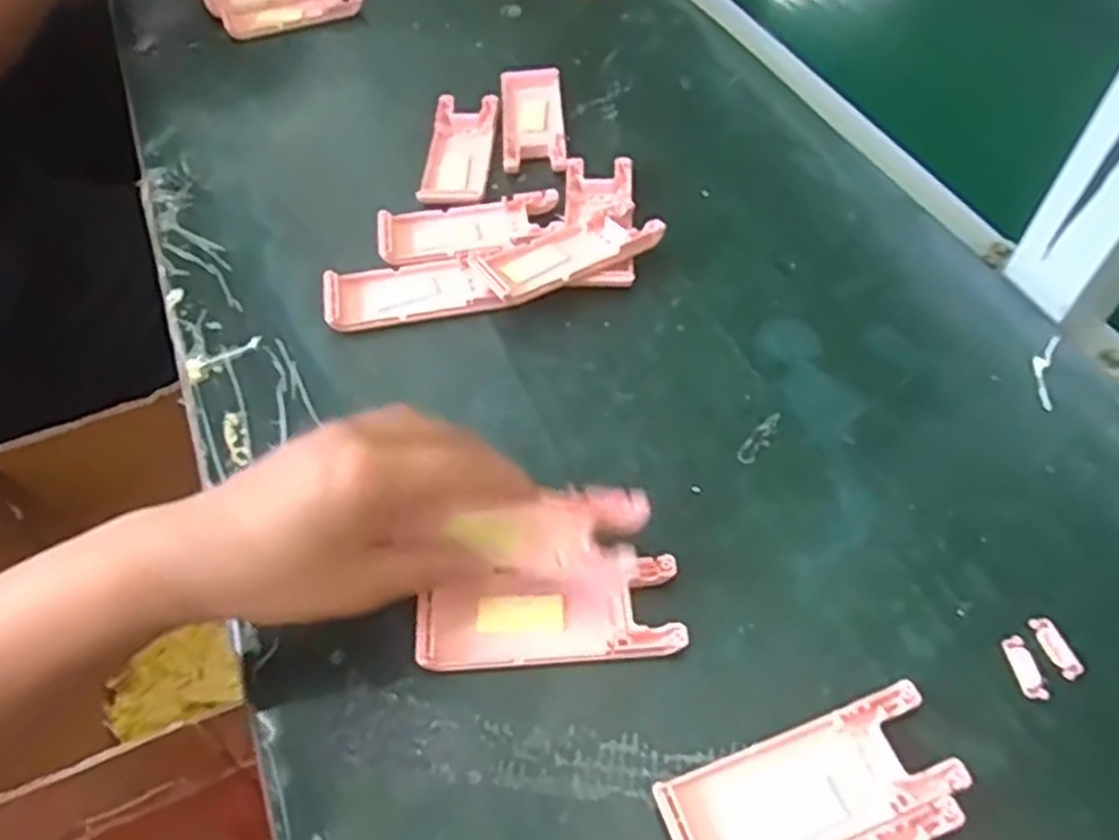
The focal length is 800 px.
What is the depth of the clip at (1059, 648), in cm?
31.3
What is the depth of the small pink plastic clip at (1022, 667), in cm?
31.0
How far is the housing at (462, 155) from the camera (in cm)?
51.0
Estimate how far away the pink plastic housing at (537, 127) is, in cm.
52.6
